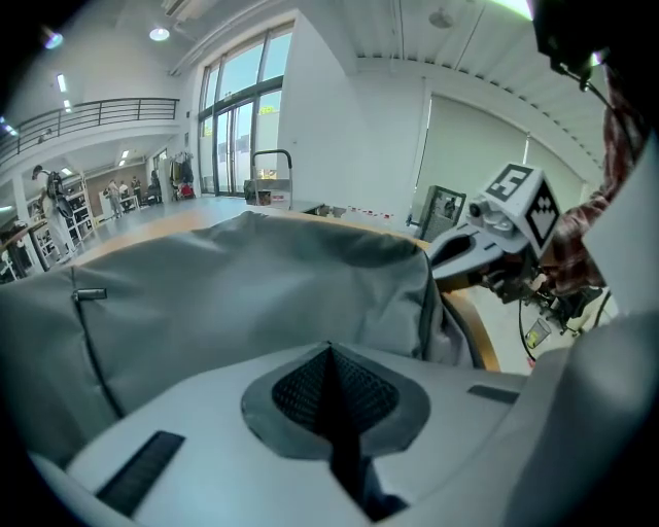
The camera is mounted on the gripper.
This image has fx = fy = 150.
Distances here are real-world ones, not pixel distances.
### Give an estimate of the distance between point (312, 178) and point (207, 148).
around 3.73 m

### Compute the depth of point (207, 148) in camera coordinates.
around 3.12 m

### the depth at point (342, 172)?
around 2.23 m

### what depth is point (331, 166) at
around 2.24 m

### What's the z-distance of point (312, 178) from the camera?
around 2.43 m

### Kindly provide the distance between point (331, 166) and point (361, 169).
around 0.50 m

